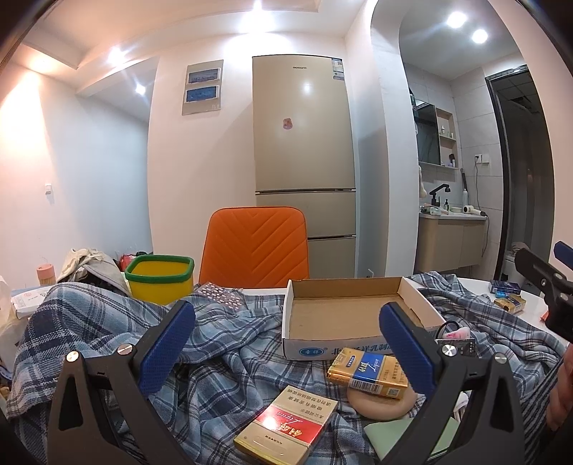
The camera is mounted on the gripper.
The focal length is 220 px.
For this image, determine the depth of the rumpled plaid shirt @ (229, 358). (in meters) Approximately 0.236 meters.
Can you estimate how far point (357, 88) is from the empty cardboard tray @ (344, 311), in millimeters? Approximately 1702 millimeters.
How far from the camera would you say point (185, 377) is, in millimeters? Approximately 214 millimeters.
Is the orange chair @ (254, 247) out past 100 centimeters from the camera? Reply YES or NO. NO.
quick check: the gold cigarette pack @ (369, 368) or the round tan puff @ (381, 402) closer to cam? The round tan puff.
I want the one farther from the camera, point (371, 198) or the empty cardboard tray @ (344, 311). Point (371, 198).
